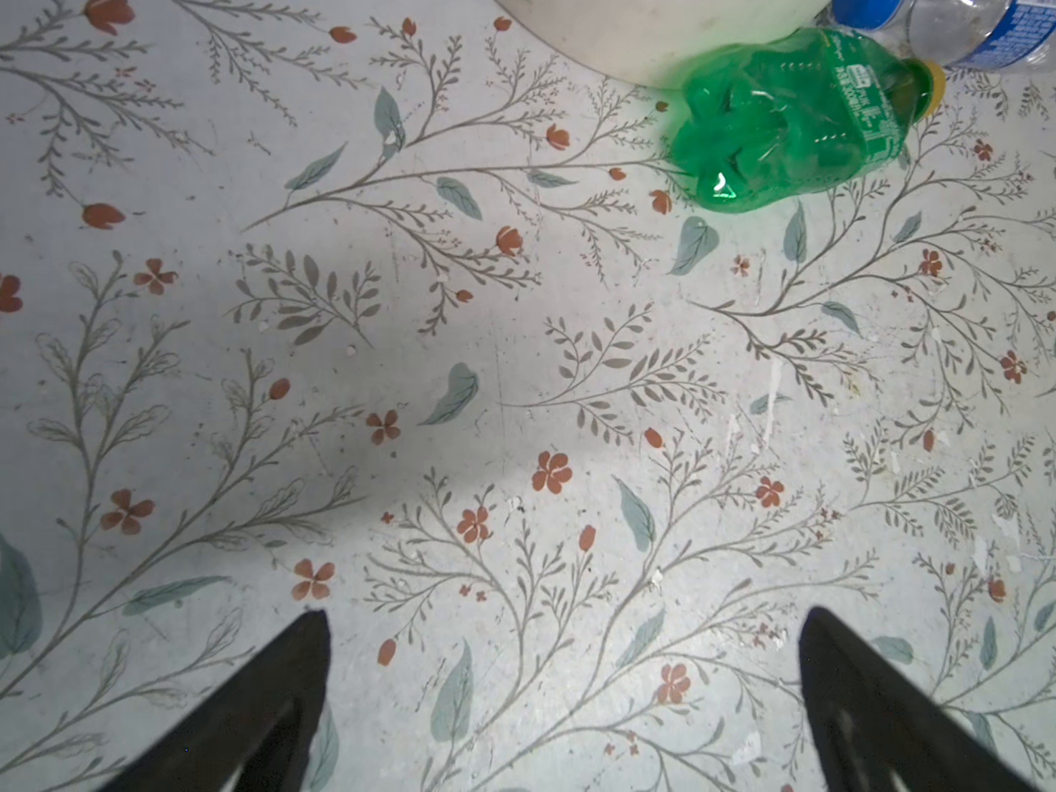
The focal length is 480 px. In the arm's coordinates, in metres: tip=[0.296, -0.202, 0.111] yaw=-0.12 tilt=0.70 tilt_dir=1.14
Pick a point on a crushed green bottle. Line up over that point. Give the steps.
Crushed green bottle: pixel (789, 134)
Spot straight below the gripper: (493, 554)
Gap right in the picture: about 0.112 m
Gap up in the picture: about 0.157 m
Picture right, in the arm's axes = (cos(yaw), sin(yaw)) = (cos(-0.12), sin(-0.12)) = (0.993, -0.120)
Picture up, in the arm's axes = (-sin(yaw), cos(yaw)) = (0.120, 0.993)
Move = gap right * picture right + gap up * picture up = 0.112 * (0.993, -0.120) + 0.157 * (0.120, 0.993) = (0.130, 0.142) m
Target = tip + move = (0.296, -0.202) + (0.130, 0.142) = (0.426, -0.060) m
Distance to move = sqrt(0.130^2 + 0.142^2) = 0.193 m
Lined up before the move (within 0.02 m)? 0.193 >= 0.02, so no
